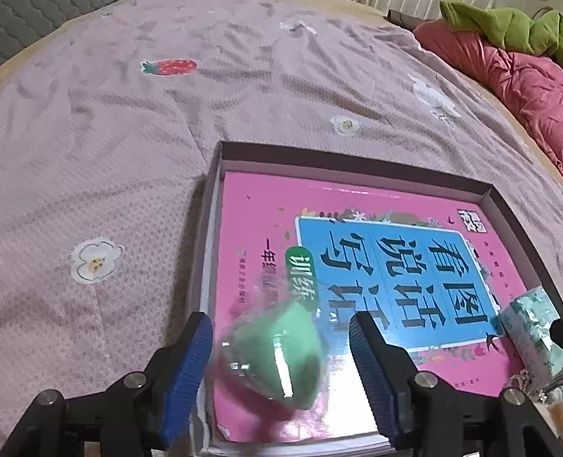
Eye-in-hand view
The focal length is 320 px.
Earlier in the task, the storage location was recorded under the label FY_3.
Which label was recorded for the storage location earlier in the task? FY_3
Judging from the image, how far is the box at (358, 167) from the spot at (274, 358)? Give it in centimeters. Tell me briefly. My estimate is 20.1cm.
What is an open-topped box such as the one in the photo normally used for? It is normally used for holding and storing items.
please estimate depth for the box at (358, 167)
Give it in centimeters. Tell me briefly. The box at (358, 167) sits about 27.8cm away.
Check: the spot at pixel (459, 156) nearer than 50cm to camera? (Y/N) Y
What's the depth to the spot at (274, 358)? Give it in centimeters. Tell me briefly. That's 12.9cm.
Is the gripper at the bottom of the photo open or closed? The gripper is open, as there is a clear gap between its dark fingers.
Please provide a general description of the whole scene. A shallow, dark-rimmed box with a pink, blue and white printed interior rests on a wrinkled grey cloth with scattered printed motifs. A blurred, pale green object is in the box between the dark fingers of a gripper, and another green and white item lies near the right edge. Green and reddish-pink fabric is visible in the upper right corner.
